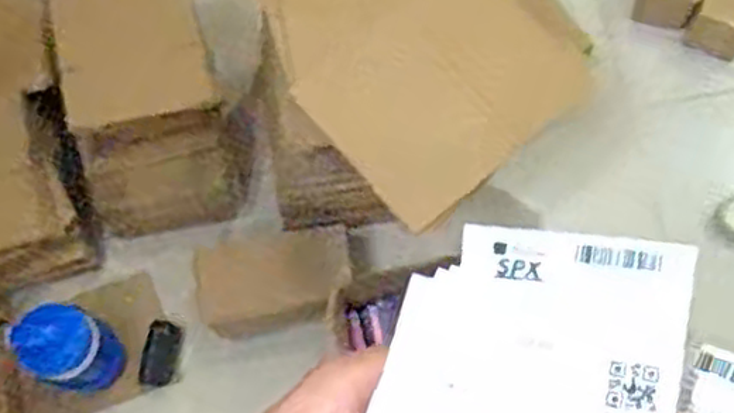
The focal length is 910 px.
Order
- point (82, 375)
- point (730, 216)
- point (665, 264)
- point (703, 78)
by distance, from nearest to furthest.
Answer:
point (665, 264), point (82, 375), point (730, 216), point (703, 78)

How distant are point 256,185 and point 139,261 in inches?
9.30

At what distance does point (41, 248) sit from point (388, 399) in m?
1.327

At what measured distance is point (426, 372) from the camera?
0.979 feet

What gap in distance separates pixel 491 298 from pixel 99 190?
1.299 meters

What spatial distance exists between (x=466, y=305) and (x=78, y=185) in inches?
52.48

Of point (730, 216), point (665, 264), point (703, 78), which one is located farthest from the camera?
point (703, 78)

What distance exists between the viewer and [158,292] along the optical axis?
1560mm

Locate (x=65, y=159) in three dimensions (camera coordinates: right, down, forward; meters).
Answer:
(-0.475, -0.070, 1.516)

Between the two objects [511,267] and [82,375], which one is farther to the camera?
[82,375]

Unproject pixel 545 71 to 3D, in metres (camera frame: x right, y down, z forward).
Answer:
(0.288, -0.216, 1.460)

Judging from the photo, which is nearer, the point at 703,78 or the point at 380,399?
the point at 380,399

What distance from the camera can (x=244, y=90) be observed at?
5.354ft

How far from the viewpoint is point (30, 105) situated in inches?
58.74

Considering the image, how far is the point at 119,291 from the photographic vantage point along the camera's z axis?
155.6 centimetres

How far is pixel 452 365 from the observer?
29.8 centimetres

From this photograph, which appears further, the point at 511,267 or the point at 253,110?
the point at 253,110

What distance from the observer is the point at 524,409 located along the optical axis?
11.84 inches

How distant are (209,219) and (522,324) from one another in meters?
1.311

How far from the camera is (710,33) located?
5.448 ft

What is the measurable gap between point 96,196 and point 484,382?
130.5cm

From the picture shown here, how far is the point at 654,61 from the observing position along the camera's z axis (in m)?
1.703

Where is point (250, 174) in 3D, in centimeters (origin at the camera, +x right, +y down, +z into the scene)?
(-19.9, -5.3, 162.1)
